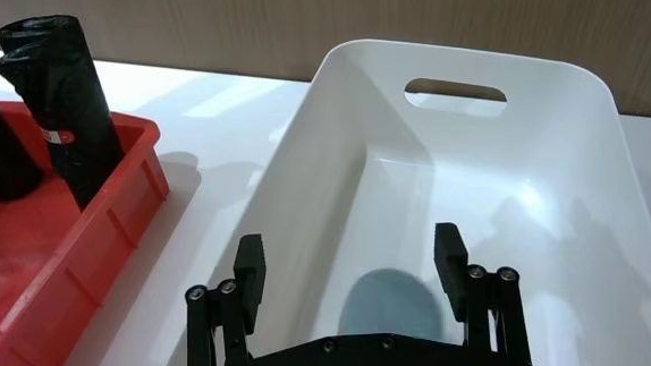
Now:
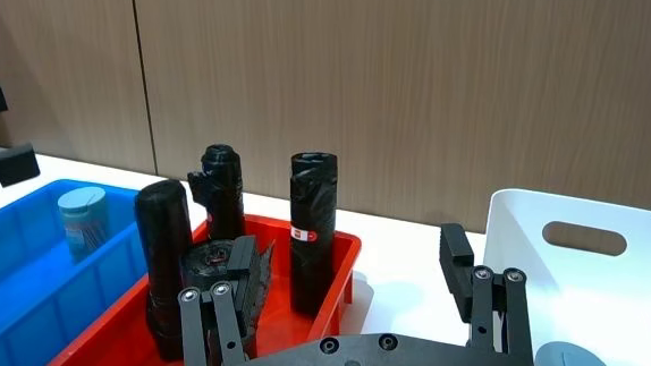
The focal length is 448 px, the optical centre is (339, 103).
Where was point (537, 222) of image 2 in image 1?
[397, 80]
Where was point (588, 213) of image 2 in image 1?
[459, 65]
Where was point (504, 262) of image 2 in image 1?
[360, 129]
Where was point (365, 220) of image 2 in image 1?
[218, 79]
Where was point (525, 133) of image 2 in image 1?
out of view
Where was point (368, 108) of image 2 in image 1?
out of view
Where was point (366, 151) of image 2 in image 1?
out of view
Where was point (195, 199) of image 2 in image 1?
out of view
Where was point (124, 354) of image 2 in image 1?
out of view
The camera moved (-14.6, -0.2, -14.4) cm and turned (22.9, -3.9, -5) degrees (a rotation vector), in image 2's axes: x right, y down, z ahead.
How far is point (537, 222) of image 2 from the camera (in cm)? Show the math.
In image 1: (397, 80)
Lens distortion: small
Corrected for the turn = (397, 80) rotated by (-22.9, 3.9, 5) degrees = (427, 274)
Parallax in x = 427 − 537 = -110 px
Pixels from centre = 427 − 339 = 88 px
Depth = (focal length × move right − pixels from centre × move ahead) / parallax = (448 × (-14.6) − 88 × (-14.4)) / (-110) = (-6540.8 − (-1267.2)) / (-110) = -5273.6 / (-110) = 47.9 cm
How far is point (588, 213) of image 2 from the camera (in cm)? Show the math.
In image 1: (459, 65)
Lens distortion: small
Corrected for the turn = (459, 65) rotated by (-22.9, 3.9, 5) degrees = (495, 263)
Parallax in x = 495 − 588 = -93 px
Pixels from centre = 495 − 339 = 156 px
Depth = (focal length × move right − pixels from centre × move ahead) / parallax = (448 × (-14.6) − 156 × (-14.4)) / (-93) = (-6540.8 − (-2246.4)) / (-93) = -4294.4 / (-93) = 46.2 cm
